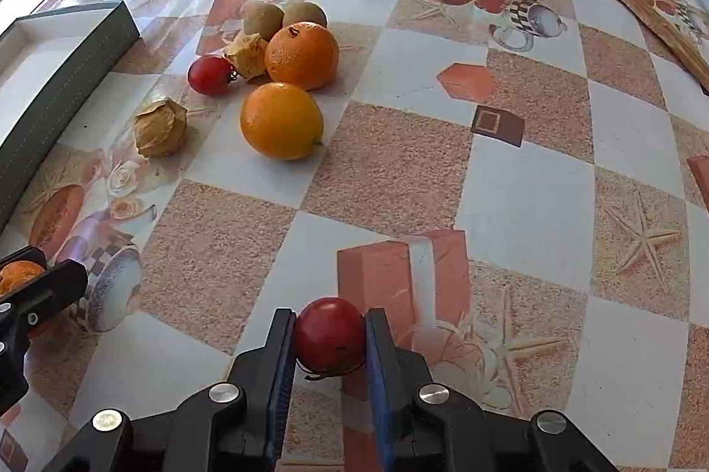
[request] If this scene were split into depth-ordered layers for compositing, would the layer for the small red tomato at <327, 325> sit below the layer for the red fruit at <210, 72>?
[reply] no
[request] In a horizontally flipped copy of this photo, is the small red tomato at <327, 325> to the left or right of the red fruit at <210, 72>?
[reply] left
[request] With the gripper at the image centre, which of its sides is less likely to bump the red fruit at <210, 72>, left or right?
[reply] right
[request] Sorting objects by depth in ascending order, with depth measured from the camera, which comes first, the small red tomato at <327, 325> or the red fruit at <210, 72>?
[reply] the small red tomato
